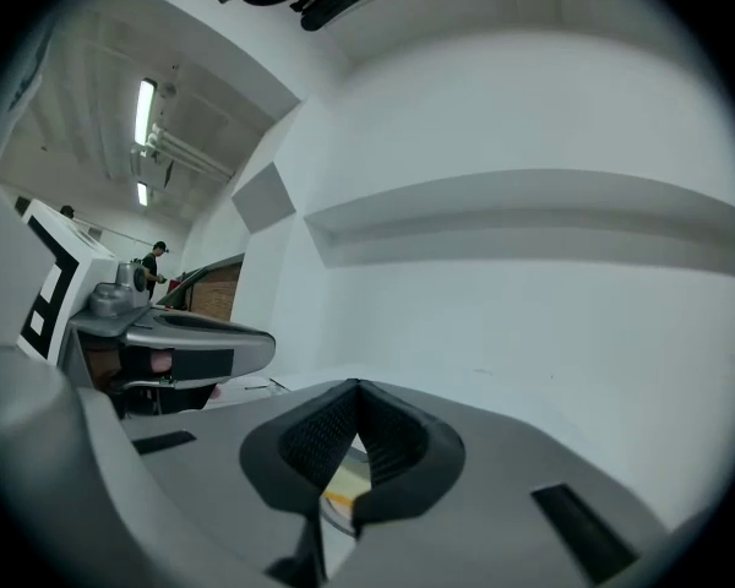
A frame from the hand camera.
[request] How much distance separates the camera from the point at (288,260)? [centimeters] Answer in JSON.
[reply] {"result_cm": 60.4}
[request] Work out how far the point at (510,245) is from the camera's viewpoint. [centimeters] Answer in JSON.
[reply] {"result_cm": 41.3}
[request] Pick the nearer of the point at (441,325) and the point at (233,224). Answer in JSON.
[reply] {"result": "point at (441,325)"}
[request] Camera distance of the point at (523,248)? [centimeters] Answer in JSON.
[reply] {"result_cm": 39.2}
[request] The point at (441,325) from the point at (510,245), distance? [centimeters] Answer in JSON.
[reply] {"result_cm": 28.5}
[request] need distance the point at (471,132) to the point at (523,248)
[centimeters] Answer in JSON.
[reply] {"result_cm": 33.5}
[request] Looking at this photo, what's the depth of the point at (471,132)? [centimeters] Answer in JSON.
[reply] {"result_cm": 35.2}
